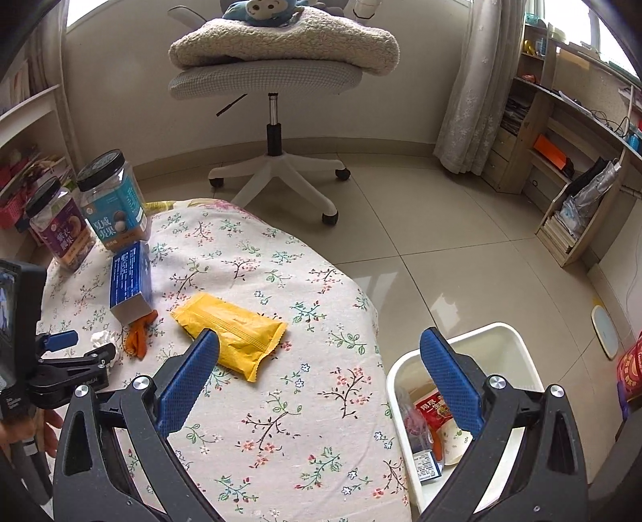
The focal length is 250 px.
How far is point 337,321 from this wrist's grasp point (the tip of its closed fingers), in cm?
15.3

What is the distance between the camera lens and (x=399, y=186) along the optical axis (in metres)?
1.017

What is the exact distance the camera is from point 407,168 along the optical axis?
1152 mm

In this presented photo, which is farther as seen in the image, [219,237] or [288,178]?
[288,178]

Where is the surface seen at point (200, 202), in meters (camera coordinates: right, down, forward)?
(-0.228, -0.113, 0.419)

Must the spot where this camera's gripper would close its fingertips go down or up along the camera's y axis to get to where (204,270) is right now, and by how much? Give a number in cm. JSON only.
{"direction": "up", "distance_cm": 2.6}

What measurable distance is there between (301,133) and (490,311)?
3.638ft

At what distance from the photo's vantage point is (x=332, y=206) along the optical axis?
746 mm

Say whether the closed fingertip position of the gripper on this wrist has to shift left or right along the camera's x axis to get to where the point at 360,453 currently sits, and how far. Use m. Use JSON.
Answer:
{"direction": "right", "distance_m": 0.036}

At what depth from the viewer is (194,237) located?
0.356 meters

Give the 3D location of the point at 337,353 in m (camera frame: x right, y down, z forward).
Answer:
(0.017, 0.096, 0.252)

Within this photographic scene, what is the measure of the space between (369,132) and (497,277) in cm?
94.4

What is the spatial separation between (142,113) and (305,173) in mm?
875

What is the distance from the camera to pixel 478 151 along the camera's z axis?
1.036 meters

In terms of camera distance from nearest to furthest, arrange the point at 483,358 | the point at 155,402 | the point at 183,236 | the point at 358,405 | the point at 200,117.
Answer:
the point at 155,402 < the point at 358,405 < the point at 483,358 < the point at 183,236 < the point at 200,117

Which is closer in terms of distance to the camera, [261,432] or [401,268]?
[261,432]

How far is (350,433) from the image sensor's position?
19.3 centimetres

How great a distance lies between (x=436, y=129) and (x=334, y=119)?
61.6 cm

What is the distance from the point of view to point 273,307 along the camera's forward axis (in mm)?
288

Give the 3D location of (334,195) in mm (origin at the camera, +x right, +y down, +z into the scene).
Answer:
(53, -258, 926)

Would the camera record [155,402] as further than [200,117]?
No

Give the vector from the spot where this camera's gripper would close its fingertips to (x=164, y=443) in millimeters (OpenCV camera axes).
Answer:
(-43, 12, -87)

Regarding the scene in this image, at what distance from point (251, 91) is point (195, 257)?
0.396 meters

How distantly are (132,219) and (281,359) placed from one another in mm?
315

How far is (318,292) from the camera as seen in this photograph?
306 mm

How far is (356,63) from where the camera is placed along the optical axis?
0.413 metres

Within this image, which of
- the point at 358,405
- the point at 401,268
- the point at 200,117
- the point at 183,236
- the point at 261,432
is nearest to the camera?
the point at 261,432
